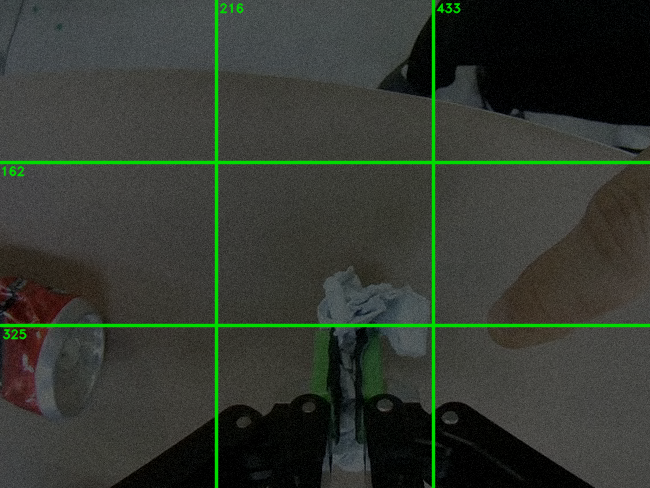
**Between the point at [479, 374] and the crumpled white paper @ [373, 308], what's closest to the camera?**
crumpled white paper @ [373, 308]

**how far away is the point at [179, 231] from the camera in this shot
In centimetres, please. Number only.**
15.5

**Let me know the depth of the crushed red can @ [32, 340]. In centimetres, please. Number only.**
11.6

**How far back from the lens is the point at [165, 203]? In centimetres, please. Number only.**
15.3

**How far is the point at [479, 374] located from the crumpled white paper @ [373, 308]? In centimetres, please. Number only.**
7.2

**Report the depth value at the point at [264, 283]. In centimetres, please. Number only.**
15.9

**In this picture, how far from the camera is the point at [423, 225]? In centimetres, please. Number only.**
15.6

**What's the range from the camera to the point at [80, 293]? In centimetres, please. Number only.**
16.0

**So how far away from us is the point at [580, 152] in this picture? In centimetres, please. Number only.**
15.1

